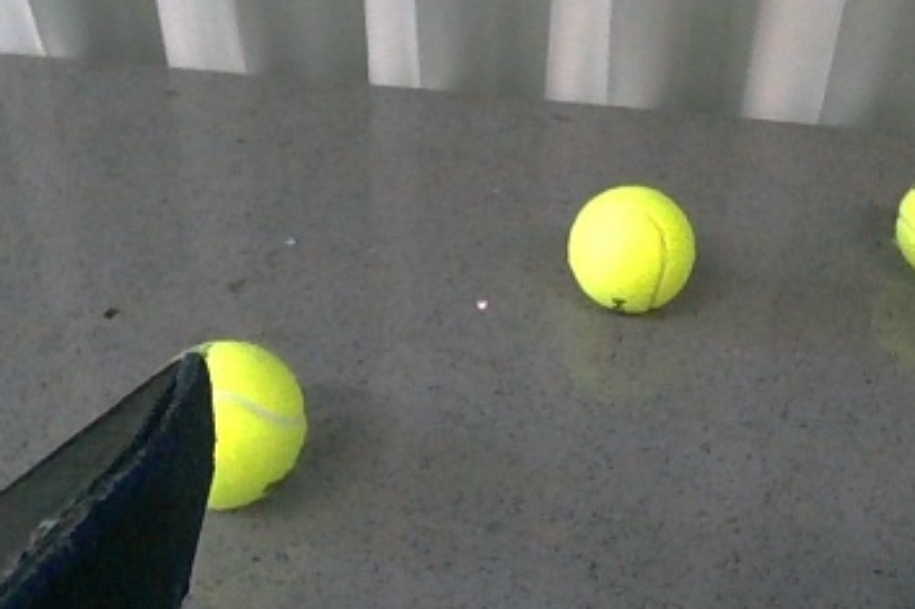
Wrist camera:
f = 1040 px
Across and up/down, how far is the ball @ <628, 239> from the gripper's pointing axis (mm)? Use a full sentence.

The in-plane displacement from the gripper axis to the ball @ <628, 239> amounts to 41 mm to the right and 220 mm down.

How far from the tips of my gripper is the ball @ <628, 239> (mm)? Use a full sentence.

The gap from the gripper tips to the ball @ <628, 239> is around 430 mm.

